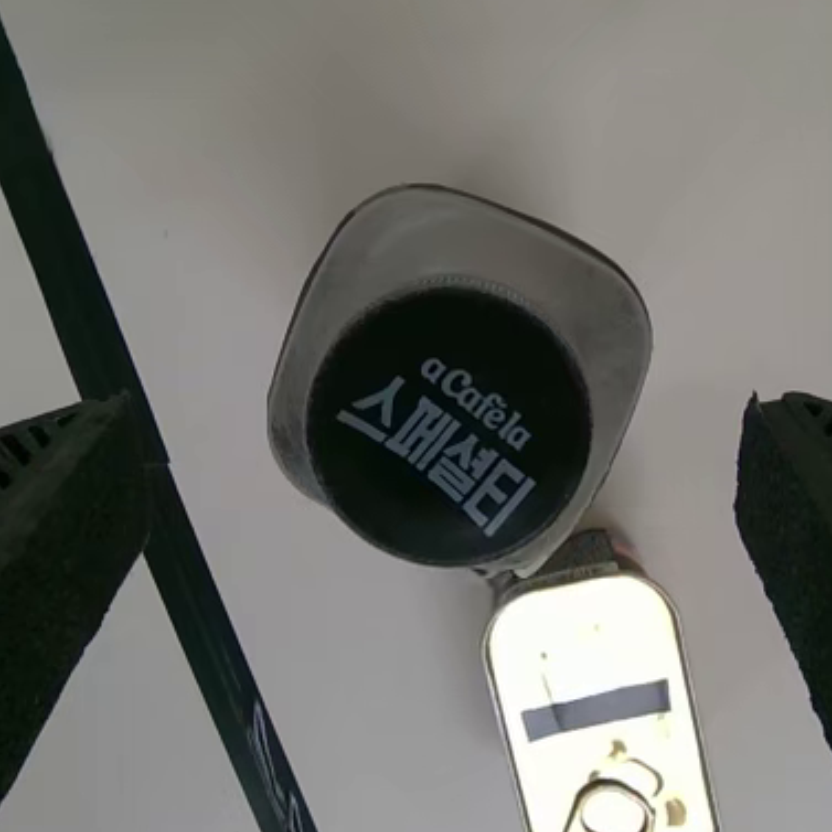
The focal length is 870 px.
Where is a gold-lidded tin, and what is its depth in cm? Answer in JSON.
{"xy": [583, 652], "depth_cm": 24.6}
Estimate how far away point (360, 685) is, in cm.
29.3
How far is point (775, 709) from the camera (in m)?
0.30
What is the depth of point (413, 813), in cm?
29.9
